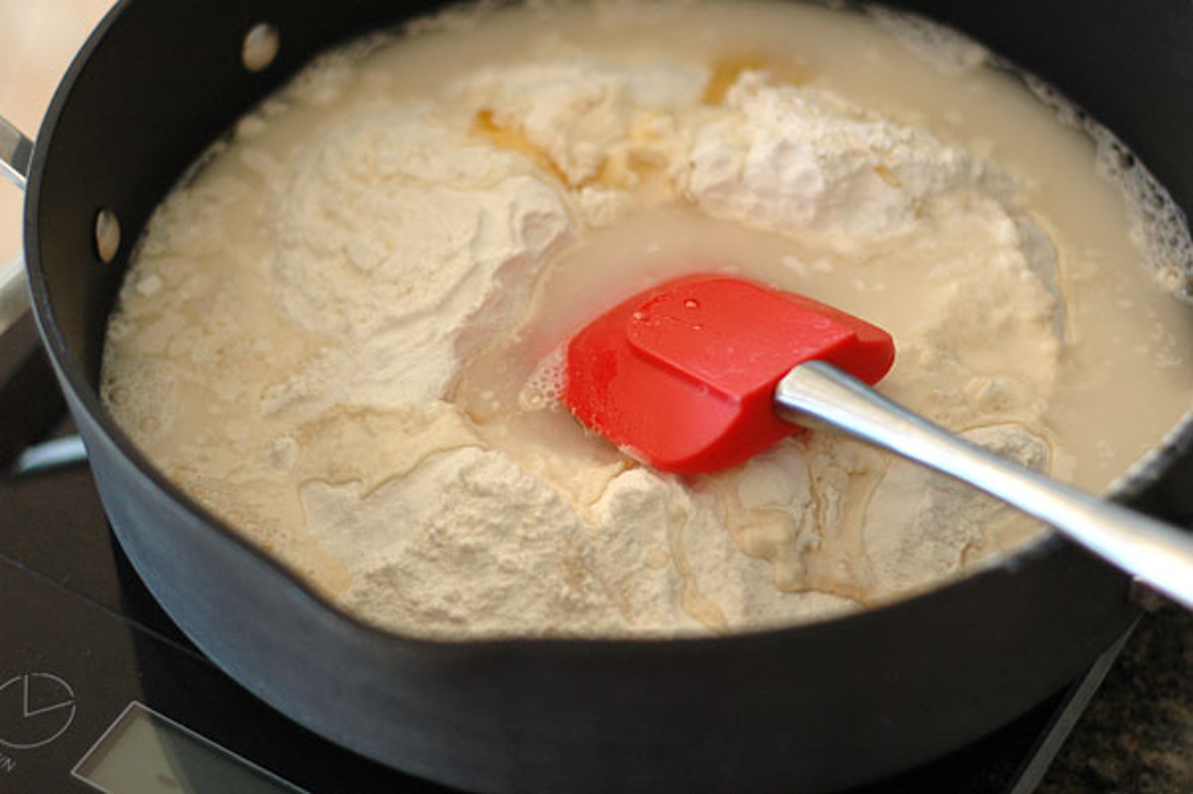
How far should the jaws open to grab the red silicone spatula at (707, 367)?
about 2.0 inches
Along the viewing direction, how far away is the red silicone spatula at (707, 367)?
about 19.3 inches
